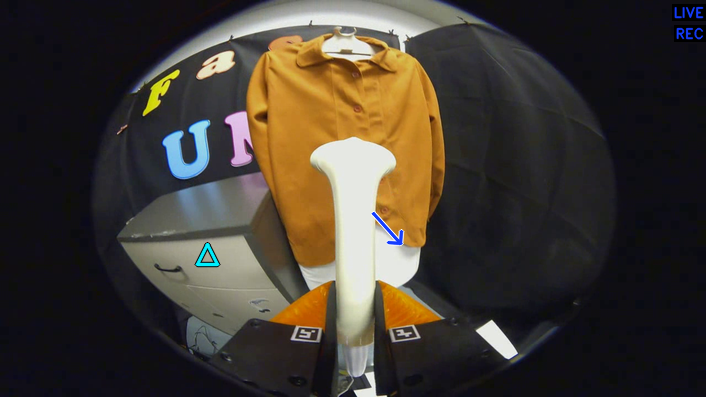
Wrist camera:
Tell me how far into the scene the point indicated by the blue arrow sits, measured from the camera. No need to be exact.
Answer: around 47 cm
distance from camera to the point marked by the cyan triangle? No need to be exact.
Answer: around 21 cm
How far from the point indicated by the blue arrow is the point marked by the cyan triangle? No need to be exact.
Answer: around 45 cm
